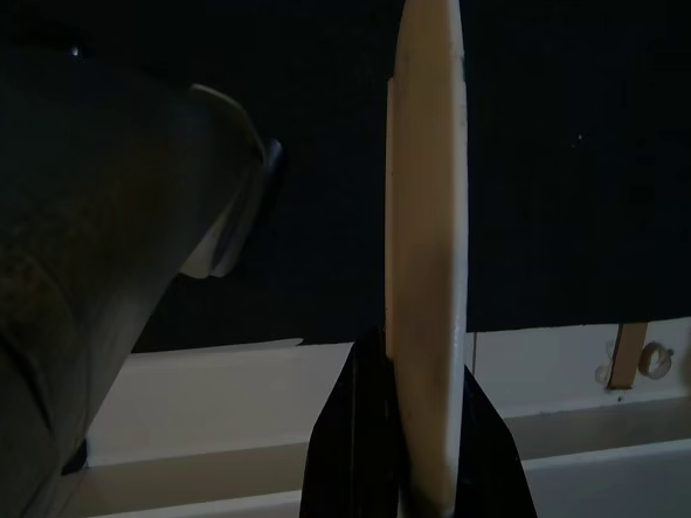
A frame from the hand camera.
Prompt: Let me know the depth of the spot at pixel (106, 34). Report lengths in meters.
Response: That's 0.523 m.

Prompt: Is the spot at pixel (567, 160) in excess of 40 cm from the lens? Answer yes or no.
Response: yes

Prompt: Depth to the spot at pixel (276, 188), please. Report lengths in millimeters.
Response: Maybe 576 mm.

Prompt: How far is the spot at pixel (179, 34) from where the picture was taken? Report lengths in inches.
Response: Roughly 20.7 in from the viewpoint.

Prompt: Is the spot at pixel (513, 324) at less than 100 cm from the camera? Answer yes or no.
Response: yes

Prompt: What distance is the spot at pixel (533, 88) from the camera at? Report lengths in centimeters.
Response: Around 57.3 cm.

